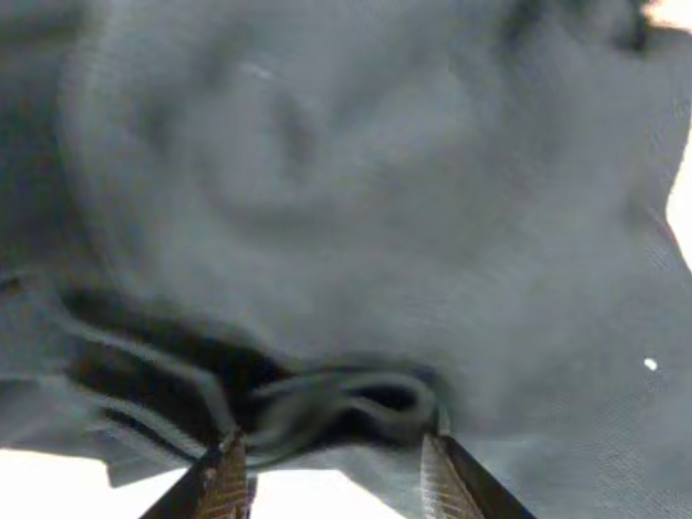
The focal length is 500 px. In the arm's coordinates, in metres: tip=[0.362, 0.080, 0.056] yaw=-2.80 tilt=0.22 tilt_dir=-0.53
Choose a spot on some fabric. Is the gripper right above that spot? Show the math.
Fabric: pixel (230, 208)
Spot straight below the gripper: (367, 367)
Offset right in the picture ≈ -0.033 m
Offset up in the picture ≈ 0.042 m
Picture right, in the arm's axes = (cos(yaw), sin(yaw)) = (cos(-2.80), sin(-2.80)) = (-0.942, -0.335)
Picture up, in the arm's axes = (-sin(yaw), cos(yaw)) = (0.335, -0.942)
Move = offset right × picture right + offset up × picture up = -0.033 × (-0.942, -0.335) + 0.042 × (0.335, -0.942) = (0.045, -0.029) m
Goal = tip + move = (0.362, 0.080) + (0.045, -0.029) = (0.407, 0.051) m
Length of the move = √(0.045² + (-0.029)²) = 0.054 m
Lined up (within 0.02 m)? 0.054 ≥ 0.02, so no
